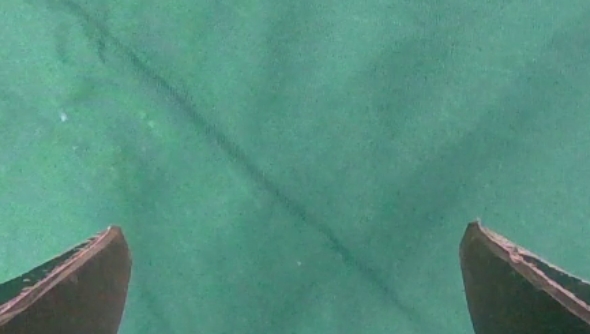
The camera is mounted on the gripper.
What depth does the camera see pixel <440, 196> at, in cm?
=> Approximately 24.7 centimetres.
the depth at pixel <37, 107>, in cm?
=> Pixel <37, 107> sits about 21.5 centimetres away.
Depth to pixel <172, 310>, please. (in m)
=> Its depth is about 0.228 metres.
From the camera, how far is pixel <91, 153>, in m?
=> It's 0.220 metres away.
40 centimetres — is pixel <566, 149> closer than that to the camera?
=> Yes.
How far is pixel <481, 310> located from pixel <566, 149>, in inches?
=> About 6.0 inches, straight-line.
